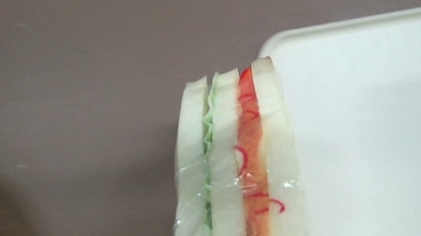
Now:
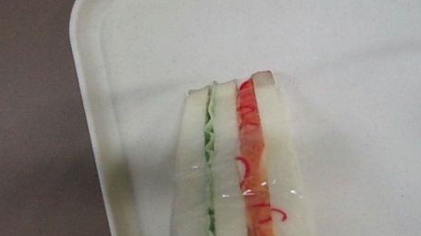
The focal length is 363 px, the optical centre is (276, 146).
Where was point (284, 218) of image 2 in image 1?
moved
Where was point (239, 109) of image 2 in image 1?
moved
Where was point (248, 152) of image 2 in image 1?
moved
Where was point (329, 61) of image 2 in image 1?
[394, 79]
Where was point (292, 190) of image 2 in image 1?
moved
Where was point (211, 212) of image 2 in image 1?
moved
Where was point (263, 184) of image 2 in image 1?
moved
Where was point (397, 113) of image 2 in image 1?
out of view
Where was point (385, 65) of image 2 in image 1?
out of view
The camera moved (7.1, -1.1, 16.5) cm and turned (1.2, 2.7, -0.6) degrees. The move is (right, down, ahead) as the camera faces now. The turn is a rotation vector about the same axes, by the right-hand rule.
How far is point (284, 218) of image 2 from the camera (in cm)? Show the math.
Match in image 1: it moved, so can't triangulate
Depth: about 13.5 cm
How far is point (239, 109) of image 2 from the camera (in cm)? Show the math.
Match in image 1: it moved, so can't triangulate
Depth: about 17.4 cm
